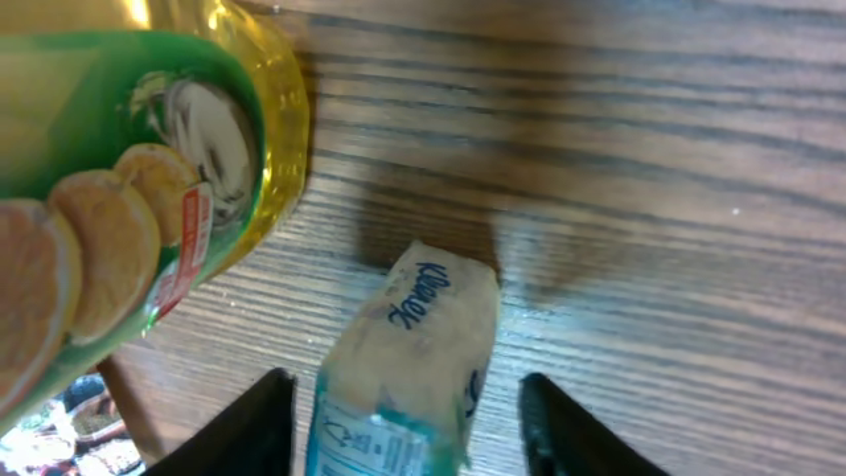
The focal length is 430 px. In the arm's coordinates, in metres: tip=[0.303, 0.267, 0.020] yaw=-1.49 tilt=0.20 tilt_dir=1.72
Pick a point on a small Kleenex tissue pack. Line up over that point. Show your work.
Small Kleenex tissue pack: at (426, 317)
Spot straight below the gripper: (438, 321)
Offset right in the image ≈ 0.002 m
Offset up in the image ≈ 0.021 m
Image right, in the arm's axes = (cos(yaw), sin(yaw)) = (cos(-1.49), sin(-1.49)) = (0.081, -0.997)
Image up, in the arm's axes = (-sin(yaw), cos(yaw)) = (0.997, 0.081)
Move = offset right · image right + offset up · image up = 0.002 · (0.081, -0.997) + 0.021 · (0.997, 0.081) = (0.021, 0.000) m
New position = tip + move = (0.303, 0.267) + (0.021, 0.000) = (0.324, 0.267) m
Length of the move = √(0.021² + 0.000²) = 0.021 m
Lined up before the move (within 0.02 m)? 0.021 ≥ 0.02, so no
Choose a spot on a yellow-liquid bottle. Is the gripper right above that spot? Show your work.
Yellow-liquid bottle: at (119, 172)
Spot straight below the gripper: (438, 321)
Offset right in the image ≈ -0.035 m
Offset up in the image ≈ 0.056 m
Image right, in the arm's axes = (cos(yaw), sin(yaw)) = (cos(-1.49), sin(-1.49)) = (0.081, -0.997)
Image up, in the arm's axes = (-sin(yaw), cos(yaw)) = (0.997, 0.081)
Move = offset right · image right + offset up · image up = -0.035 · (0.081, -0.997) + 0.056 · (0.997, 0.081) = (0.053, 0.039) m
New position = tip + move = (0.303, 0.267) + (0.053, 0.039) = (0.356, 0.306) m
Length of the move = √(0.053² + 0.039²) = 0.066 m
Lined up (within 0.02 m)? 0.066 ≥ 0.02, so no
